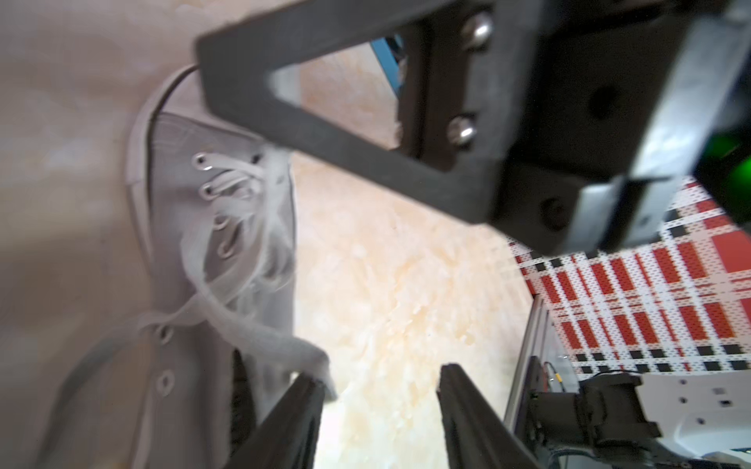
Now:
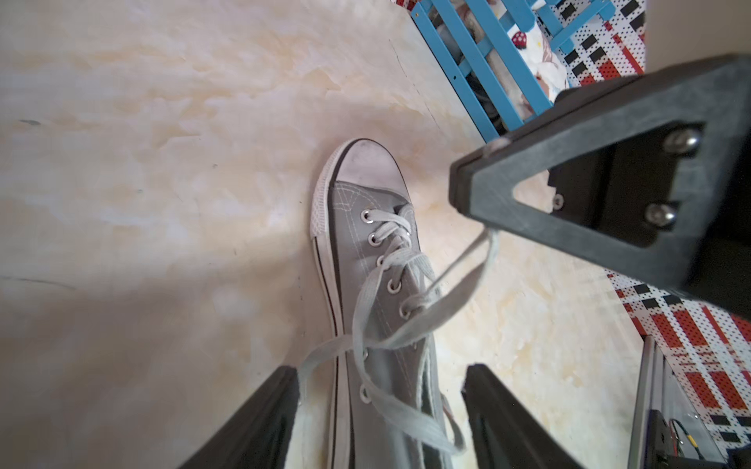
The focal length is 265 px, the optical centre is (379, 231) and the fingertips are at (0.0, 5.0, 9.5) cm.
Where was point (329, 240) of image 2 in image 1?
[145, 190]
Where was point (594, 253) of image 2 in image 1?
[391, 179]
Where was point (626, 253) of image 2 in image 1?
[426, 179]
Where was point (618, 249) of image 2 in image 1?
[417, 174]
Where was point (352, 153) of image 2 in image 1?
[191, 79]
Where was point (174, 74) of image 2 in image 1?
out of view
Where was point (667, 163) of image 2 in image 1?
[463, 62]
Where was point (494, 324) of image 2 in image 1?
[389, 290]
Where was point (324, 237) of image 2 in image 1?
[139, 186]
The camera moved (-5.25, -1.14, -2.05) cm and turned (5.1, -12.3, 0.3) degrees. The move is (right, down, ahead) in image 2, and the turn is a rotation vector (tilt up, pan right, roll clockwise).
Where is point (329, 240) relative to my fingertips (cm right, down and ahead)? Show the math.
Same point in image 1: (145, 190)
Lens distortion: small
Corrected for the turn = (145, 190) rotated by (-5.1, 12.3, -0.3) degrees = (233, 219)
Parallax in x = 233 − 329 = -96 px
Pixels from centre = 233 − 379 = -146 px
Depth = (focal length × move right − pixels from centre × move ahead) ÷ parallax = (265 × (-5.25) − (-146) × (-2.05)) ÷ (-96) = (-1391.25 − 299.3) ÷ (-96) = -1690.55 ÷ (-96) = 17.6 cm
Right of the camera = (x − centre x) × depth ÷ focal length = (329 − 379) × 17.6 ÷ 265 = -3.3 cm
Down from the camera = (y − centre y) × depth ÷ focal length = (240 − 231) × 17.6 ÷ 265 = 0.6 cm
From the fingertips = (right, down, depth) − fingertips = (-3.3, 0.6, 17.6) − (0.0, 5.0, 9.5) = (-3.3, -4.4, 8.1) cm
Is that point where the fingertips would close? no
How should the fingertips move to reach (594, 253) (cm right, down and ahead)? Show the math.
Same point in image 1: (391, 179)
Lens distortion: small
Corrected for the turn = (391, 179) rotated by (-5.1, 12.3, -0.3) degrees = (449, 202)
Parallax in x = 449 − 594 = -145 px
Pixels from centre = 449 − 379 = 70 px
Depth = (focal length × move right − pixels from centre × move ahead) ÷ parallax = (265 × (-5.25) − 70 × (-2.05)) ÷ (-145) = (-1391.25 − (-143.5)) ÷ (-145) = -1247.75 ÷ (-145) = 8.6 cm
Right of the camera = (x − centre x) × depth ÷ focal length = (594 − 379) × 8.6 ÷ 265 = 7.0 cm
Down from the camera = (y − centre y) × depth ÷ focal length = (253 − 231) × 8.6 ÷ 265 = 0.7 cm
From the fingertips = (right, down, depth) − fingertips = (7.0, 0.7, 8.6) − (0.0, 5.0, 9.5) = (7.0, -4.3, -0.9) cm
Is that point where the fingertips would close? no
